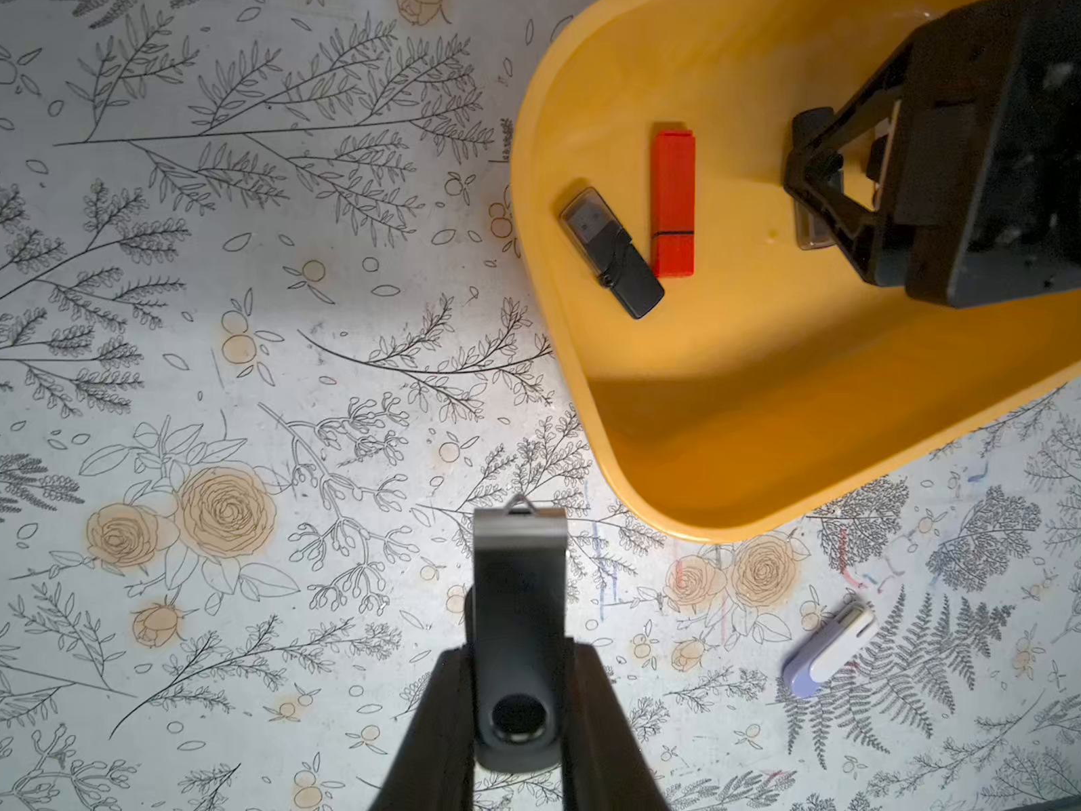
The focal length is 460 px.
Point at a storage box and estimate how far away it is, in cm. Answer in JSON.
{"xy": [766, 406], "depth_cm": 21.9}
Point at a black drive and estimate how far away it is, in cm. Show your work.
Pixel: (611, 253)
Opposite edges: (574, 197), (648, 312)
Size in pixels = √((648 - 574)² + (312 - 197)²) = 137 px
True size ≈ 5.4 cm
Distance = focal length × true size / size in pixels = 460 × 5.4 / 137 = 18.1 cm
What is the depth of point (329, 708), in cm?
21.7
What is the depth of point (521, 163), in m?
0.127
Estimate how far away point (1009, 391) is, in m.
0.177
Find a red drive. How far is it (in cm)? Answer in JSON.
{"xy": [674, 205], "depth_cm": 19.3}
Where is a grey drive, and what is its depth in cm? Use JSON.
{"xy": [517, 595], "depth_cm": 7.8}
